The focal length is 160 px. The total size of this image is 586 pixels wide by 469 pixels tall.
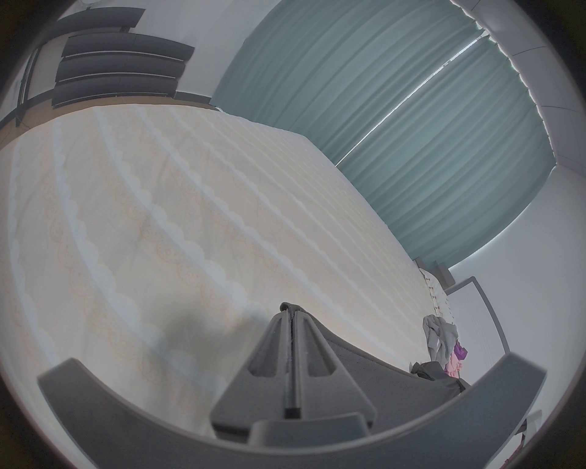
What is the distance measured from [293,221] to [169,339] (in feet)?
0.792

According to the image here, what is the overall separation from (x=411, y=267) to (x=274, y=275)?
116.9cm

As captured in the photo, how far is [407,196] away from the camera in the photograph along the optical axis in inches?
50.14

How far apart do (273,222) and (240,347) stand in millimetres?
175

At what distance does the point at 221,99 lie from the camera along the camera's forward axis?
145.4 centimetres

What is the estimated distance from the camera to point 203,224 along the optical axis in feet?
0.537

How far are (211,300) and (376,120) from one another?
1.632 metres

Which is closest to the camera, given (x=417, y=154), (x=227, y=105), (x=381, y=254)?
(x=381, y=254)

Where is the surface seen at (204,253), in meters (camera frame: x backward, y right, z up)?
(-0.146, -0.089, -0.020)

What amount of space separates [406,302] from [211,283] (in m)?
0.620

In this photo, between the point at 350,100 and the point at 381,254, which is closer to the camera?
the point at 381,254

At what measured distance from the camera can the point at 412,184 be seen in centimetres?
120.9

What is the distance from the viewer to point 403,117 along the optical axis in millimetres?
990

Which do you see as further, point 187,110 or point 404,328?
point 404,328

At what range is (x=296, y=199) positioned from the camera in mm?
339

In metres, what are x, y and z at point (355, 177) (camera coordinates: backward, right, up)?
(-1.370, 0.583, 0.523)

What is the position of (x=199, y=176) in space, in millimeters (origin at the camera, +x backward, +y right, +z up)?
(-198, -134, 81)

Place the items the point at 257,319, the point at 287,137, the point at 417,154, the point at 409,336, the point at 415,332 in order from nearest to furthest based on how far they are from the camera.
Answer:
the point at 257,319, the point at 409,336, the point at 415,332, the point at 287,137, the point at 417,154

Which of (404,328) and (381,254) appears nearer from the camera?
(404,328)

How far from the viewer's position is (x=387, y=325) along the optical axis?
29.7 centimetres

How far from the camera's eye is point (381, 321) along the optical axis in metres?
0.288

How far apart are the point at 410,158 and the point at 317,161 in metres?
1.039

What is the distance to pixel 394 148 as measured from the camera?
1138 mm
